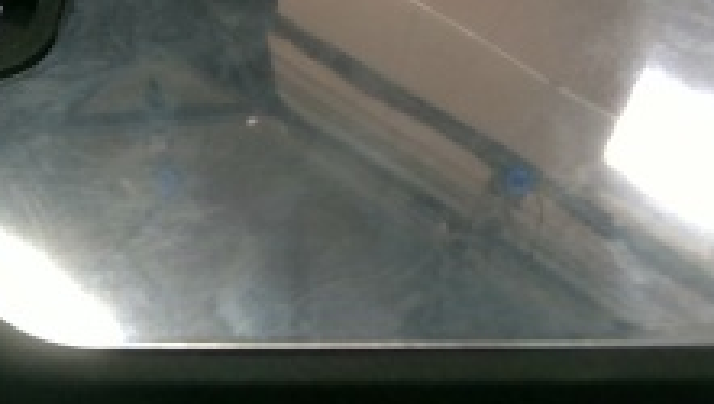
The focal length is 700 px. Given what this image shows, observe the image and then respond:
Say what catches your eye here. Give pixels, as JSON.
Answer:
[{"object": "lidded glass container", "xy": [402, 108]}]

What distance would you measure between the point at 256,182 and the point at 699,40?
2.21 inches

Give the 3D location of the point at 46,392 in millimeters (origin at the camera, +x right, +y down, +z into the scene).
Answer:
(-27, 17, 59)

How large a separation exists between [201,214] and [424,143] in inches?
1.01

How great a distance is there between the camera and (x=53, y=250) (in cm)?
6.6

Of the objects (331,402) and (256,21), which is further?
(256,21)

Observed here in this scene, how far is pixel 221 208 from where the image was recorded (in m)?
0.072

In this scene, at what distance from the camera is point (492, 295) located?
0.227 ft

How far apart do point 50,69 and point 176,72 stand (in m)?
0.015

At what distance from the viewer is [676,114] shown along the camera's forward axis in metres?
0.082

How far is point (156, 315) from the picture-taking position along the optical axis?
6.5 cm

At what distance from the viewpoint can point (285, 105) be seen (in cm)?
8.0

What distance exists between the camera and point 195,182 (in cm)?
7.3

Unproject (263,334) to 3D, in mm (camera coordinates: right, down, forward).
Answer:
(-9, 12, 65)

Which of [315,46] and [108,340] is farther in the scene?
[315,46]

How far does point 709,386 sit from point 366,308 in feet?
0.100

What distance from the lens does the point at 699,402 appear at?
0.066 m
